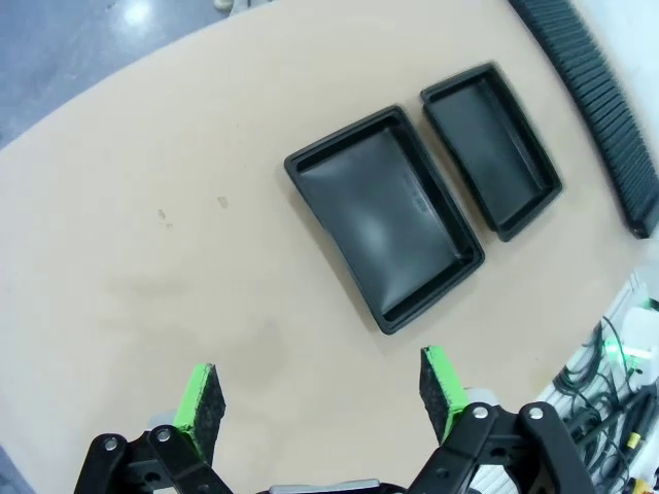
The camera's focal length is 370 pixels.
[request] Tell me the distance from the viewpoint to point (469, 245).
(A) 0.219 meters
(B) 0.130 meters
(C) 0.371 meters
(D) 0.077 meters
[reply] C
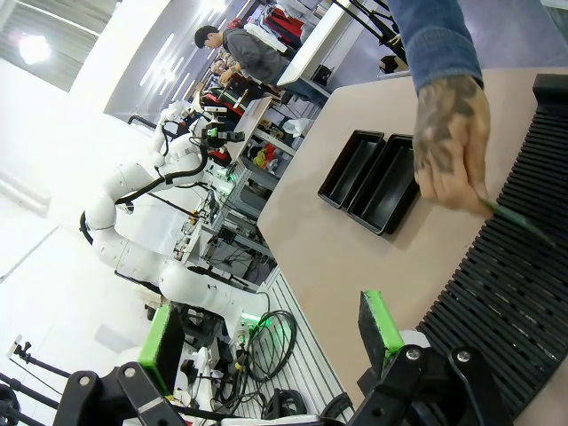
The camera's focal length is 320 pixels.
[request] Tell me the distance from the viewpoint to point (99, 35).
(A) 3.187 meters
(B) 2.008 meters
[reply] A
